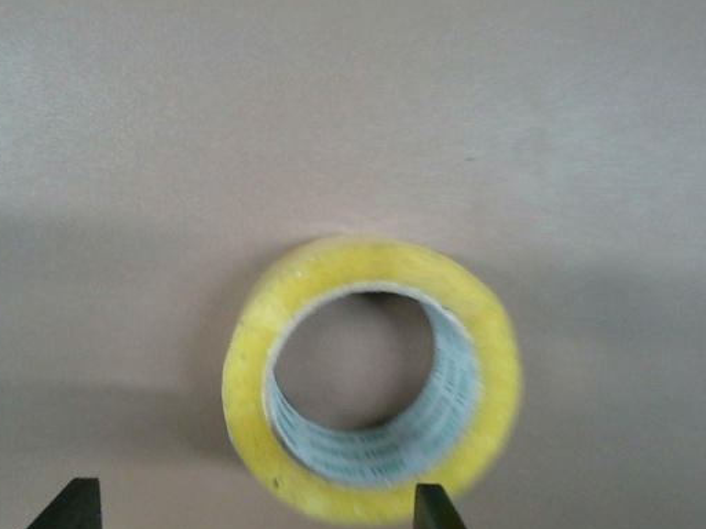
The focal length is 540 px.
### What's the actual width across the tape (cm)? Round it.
10

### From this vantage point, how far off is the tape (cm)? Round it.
21

